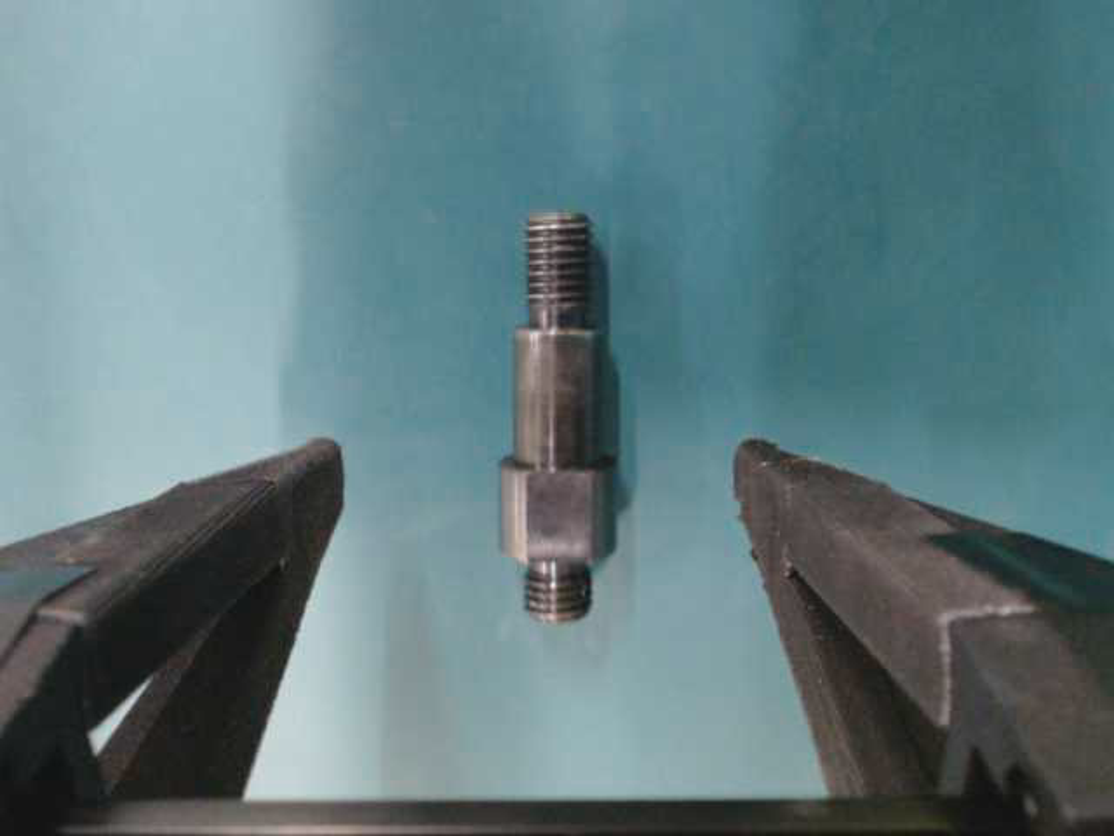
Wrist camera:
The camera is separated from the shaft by 18.2cm.
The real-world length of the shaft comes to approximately 6.7cm.
